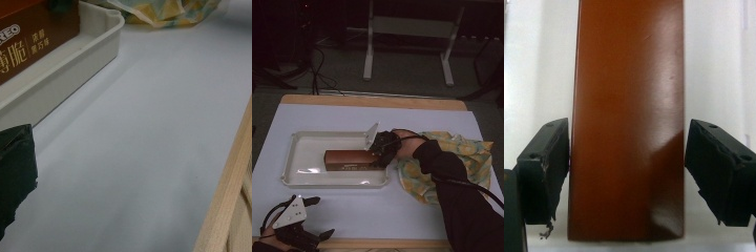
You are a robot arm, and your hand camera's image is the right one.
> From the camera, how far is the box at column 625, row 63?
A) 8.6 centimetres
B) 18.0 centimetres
A
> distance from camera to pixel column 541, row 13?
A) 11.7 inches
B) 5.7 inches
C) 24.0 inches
B
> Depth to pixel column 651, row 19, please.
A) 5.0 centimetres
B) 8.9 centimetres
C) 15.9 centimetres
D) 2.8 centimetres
B
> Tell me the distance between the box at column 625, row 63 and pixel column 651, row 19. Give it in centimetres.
2.0 centimetres
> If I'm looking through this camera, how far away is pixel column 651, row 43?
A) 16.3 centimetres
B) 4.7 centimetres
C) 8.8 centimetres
C
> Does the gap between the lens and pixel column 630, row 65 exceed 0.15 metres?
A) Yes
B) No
B
